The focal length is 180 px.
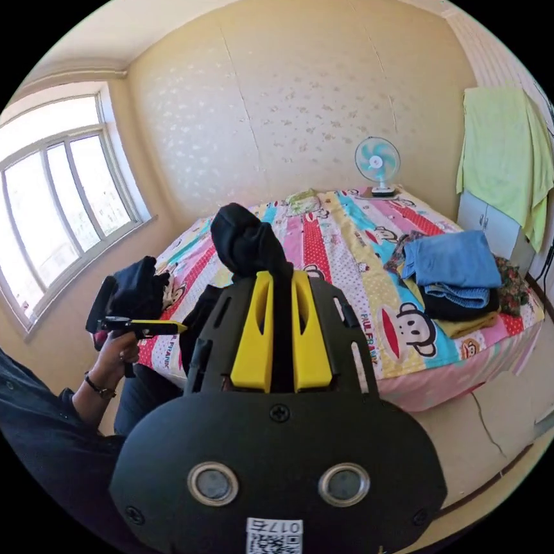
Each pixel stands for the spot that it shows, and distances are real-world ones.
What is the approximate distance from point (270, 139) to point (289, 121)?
231mm

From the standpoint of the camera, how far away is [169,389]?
45.3cm

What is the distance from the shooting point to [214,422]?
0.041 meters

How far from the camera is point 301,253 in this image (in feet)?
2.469

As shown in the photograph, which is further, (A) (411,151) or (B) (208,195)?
(B) (208,195)

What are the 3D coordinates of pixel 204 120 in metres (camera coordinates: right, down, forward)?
(-0.669, -1.425, 1.183)

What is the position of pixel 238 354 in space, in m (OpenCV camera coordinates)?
(-0.016, 0.031, 0.068)

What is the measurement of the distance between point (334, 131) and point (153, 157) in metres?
1.817

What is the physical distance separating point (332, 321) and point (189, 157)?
1987 millimetres

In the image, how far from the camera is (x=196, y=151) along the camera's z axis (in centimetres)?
136.8

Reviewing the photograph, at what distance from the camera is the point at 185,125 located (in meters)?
1.205

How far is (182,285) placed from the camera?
77.4 cm

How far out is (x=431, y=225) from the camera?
26.05 inches

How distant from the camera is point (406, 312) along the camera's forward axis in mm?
389

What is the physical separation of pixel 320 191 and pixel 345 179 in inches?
9.55

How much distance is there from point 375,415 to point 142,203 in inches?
84.24

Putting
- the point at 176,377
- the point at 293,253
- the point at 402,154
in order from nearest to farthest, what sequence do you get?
the point at 176,377 < the point at 293,253 < the point at 402,154

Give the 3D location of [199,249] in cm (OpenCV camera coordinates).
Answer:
(-49.6, -17.5, 107.5)

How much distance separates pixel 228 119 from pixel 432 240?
173.3 centimetres

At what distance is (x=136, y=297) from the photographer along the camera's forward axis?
0.562m

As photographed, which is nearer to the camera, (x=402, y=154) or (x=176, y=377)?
(x=176, y=377)

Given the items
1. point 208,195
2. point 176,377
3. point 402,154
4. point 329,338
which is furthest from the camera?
point 208,195

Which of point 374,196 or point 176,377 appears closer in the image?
point 176,377
